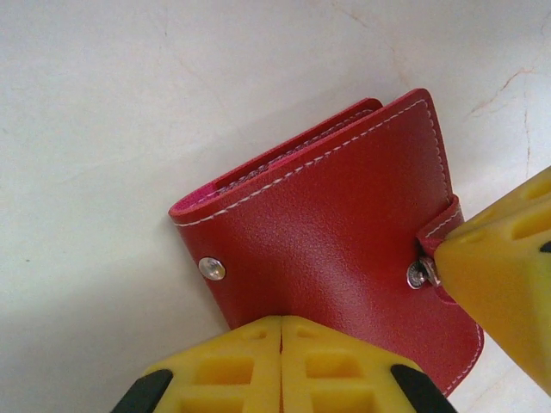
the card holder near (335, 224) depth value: 89 millimeters
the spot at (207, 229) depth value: 75 millimeters
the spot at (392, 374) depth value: 61 millimeters
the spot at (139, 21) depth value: 75 millimeters
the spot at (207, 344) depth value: 74 millimeters
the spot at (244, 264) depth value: 80 millimeters
